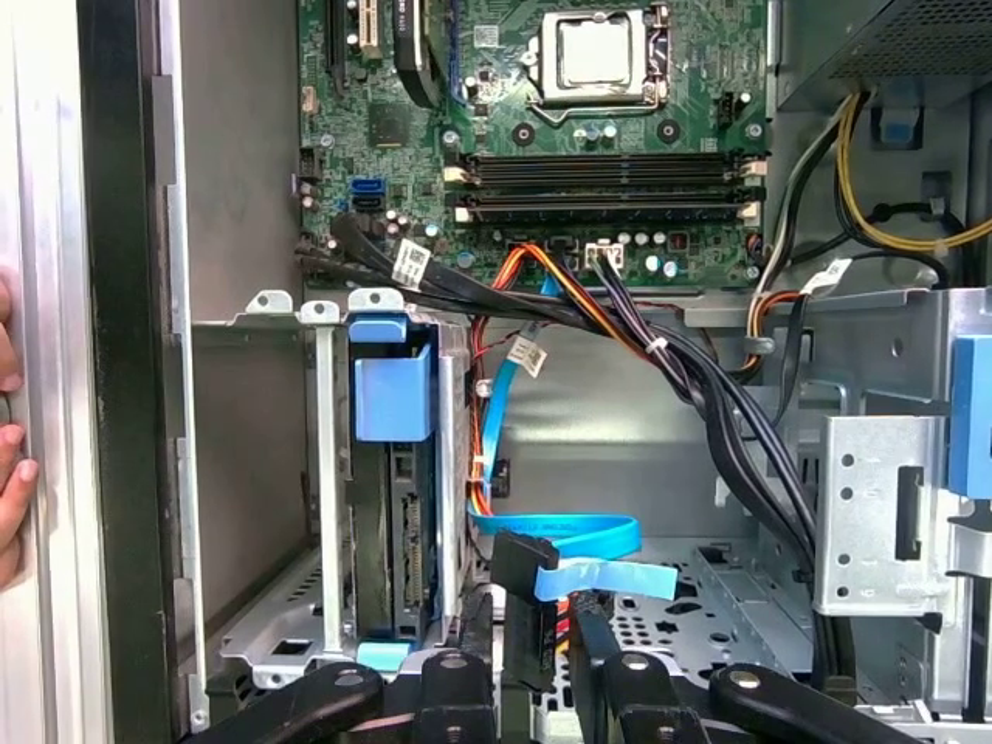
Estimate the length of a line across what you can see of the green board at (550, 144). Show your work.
Real span ≈ 24.4 cm
Endpoints: (301, 144), (764, 144)
Span in pixels = 764 - 301 = 463 px
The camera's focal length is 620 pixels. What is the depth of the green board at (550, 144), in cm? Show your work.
Depth = focal length · real span / span in pixels = 620 · 24.4 / 463 = 32.7 cm
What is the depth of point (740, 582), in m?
0.311
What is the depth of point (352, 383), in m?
0.195
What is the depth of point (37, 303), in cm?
36.5
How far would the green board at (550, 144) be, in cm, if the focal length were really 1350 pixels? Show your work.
Depth = focal length · real span / span in pixels = 1350 · 24.4 / 463 = 71.1 cm
